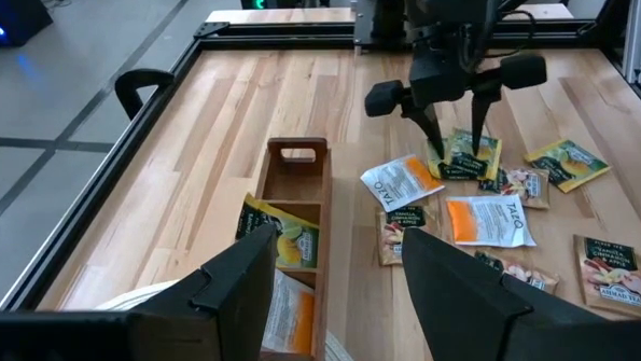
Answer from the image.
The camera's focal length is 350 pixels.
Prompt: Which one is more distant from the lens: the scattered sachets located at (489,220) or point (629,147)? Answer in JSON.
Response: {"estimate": "point (629,147)"}

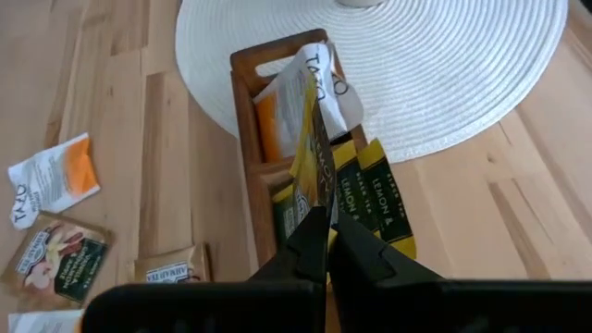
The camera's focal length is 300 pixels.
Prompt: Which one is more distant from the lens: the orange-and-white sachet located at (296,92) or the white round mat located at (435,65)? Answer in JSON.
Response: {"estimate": "white round mat"}

